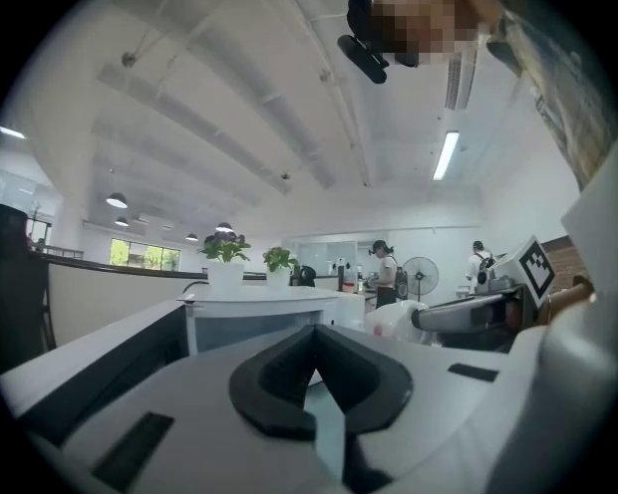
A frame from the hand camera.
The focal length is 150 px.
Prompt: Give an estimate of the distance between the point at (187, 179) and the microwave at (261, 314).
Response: 4.89 m

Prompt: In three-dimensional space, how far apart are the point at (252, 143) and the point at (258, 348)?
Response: 3.72 m

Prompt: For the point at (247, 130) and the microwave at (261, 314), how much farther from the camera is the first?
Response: 2.15 m

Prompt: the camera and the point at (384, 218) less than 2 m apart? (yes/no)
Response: No

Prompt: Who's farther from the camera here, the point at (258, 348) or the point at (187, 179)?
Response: The point at (187, 179)

